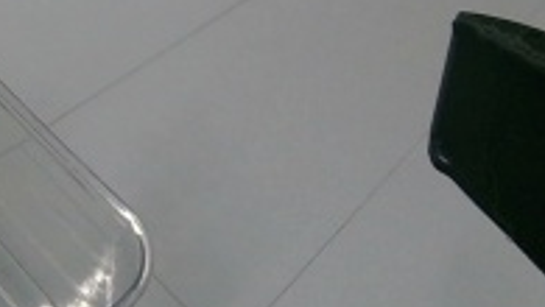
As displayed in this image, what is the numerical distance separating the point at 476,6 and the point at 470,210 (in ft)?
0.394

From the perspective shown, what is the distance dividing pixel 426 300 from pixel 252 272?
0.176 feet

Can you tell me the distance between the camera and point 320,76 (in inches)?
9.70

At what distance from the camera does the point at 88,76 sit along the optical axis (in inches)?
8.39

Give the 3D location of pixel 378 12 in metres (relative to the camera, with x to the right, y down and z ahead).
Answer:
(0.046, -0.064, 0.281)

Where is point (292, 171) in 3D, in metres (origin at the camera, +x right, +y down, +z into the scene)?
(0.006, 0.006, 0.214)

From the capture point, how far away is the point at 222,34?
0.245 metres

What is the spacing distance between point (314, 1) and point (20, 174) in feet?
0.502

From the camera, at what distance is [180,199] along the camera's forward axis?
7.66 inches

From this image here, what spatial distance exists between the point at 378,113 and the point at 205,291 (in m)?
0.103

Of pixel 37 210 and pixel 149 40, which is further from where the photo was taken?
pixel 149 40

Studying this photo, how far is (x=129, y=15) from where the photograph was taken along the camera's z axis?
23.7 cm

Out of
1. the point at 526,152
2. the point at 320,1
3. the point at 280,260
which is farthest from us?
the point at 320,1

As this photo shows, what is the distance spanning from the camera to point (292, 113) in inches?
9.09

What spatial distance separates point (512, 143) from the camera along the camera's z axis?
0.301ft

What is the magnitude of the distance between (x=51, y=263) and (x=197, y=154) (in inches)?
2.43

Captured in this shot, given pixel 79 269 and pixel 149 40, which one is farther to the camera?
pixel 149 40

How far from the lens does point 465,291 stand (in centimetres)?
20.6

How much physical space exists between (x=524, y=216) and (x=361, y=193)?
12.6cm

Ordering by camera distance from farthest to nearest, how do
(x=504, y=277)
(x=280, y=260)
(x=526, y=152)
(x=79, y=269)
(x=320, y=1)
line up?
(x=320, y=1) → (x=504, y=277) → (x=280, y=260) → (x=79, y=269) → (x=526, y=152)

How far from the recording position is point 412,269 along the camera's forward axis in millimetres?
205

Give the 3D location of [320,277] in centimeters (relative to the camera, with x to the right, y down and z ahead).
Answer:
(1.3, 3.7, 19.4)

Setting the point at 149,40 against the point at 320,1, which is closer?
the point at 149,40
